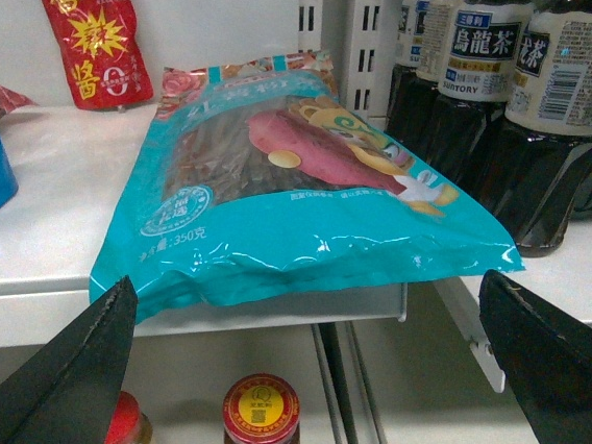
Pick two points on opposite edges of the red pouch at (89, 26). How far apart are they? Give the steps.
Real size ≈ 9.0 cm
Endpoints: (56, 38), (134, 12)
Size in pixels = √((134 − 56)² + (38 − 12)²) = 82 px
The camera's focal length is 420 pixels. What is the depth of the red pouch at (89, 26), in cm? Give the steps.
Distance from the camera = focal length × real size ÷ size in pixels = 420 × 9.0 ÷ 82 = 46.1 cm
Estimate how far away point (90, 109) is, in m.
0.490
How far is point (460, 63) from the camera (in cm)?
33.5
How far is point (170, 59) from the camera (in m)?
0.492
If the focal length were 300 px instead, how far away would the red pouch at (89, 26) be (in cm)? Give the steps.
Distance from the camera = focal length × real size ÷ size in pixels = 300 × 9.0 ÷ 82 = 32.9 cm
